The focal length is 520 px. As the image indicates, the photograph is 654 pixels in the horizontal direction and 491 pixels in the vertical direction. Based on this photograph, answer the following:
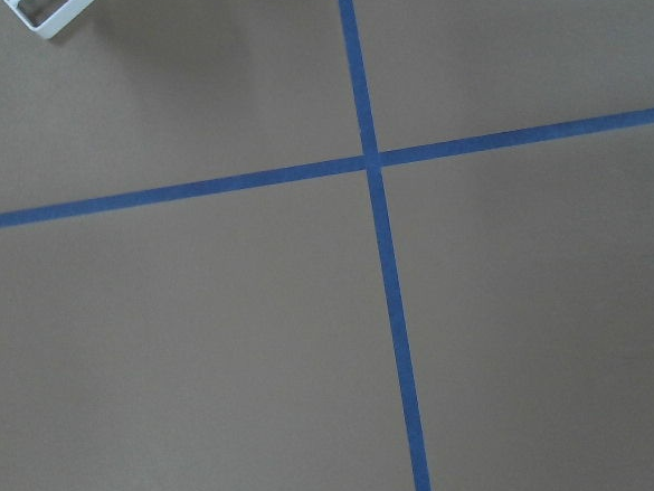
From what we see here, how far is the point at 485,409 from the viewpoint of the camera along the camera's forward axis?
326 millimetres

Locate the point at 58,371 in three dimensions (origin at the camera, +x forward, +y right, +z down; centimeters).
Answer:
(34.4, -17.6, 8.3)

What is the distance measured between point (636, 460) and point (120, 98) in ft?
1.331

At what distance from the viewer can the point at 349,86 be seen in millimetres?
340

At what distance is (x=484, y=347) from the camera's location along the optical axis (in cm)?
32.7

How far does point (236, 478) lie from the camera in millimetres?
334

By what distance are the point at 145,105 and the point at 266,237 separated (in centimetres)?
11.9

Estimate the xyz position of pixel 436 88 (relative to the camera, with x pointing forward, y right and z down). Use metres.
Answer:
(0.336, 0.071, -0.101)

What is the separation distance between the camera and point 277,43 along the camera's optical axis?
0.344 m

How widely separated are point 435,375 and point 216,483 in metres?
0.158

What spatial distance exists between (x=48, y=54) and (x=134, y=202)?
4.60 inches

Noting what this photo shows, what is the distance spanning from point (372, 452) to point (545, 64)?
0.272 meters

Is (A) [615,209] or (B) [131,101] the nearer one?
(A) [615,209]

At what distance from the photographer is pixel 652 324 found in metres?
0.321

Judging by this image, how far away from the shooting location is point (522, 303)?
32.7 cm

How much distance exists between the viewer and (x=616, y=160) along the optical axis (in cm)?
32.6

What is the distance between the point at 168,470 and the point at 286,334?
0.384 feet

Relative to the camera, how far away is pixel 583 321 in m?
0.324

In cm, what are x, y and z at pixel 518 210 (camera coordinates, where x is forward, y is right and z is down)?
(32.9, 12.2, -2.2)

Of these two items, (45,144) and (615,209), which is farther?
(45,144)

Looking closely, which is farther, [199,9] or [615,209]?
[199,9]
